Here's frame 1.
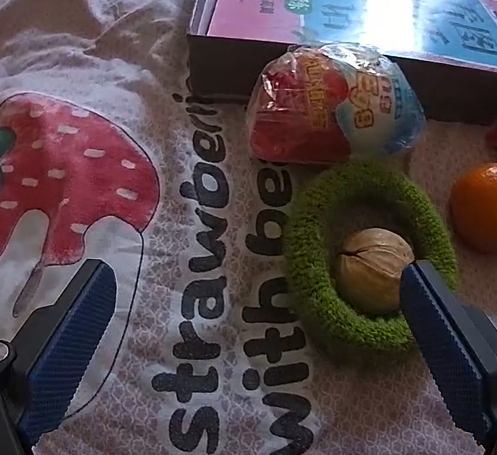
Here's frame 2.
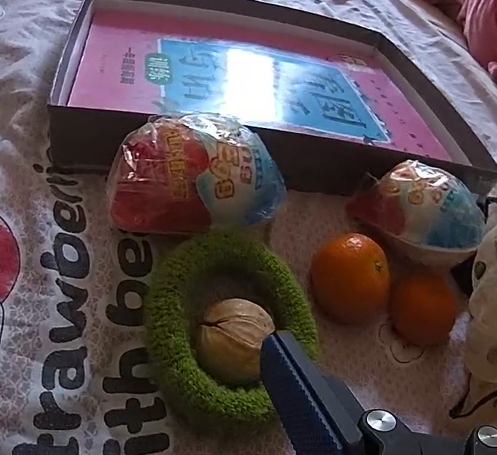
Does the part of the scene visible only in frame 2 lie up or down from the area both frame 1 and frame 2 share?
Up.
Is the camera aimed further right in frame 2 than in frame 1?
Yes.
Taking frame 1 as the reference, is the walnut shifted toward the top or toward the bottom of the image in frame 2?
Toward the bottom.
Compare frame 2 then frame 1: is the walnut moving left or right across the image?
Right.
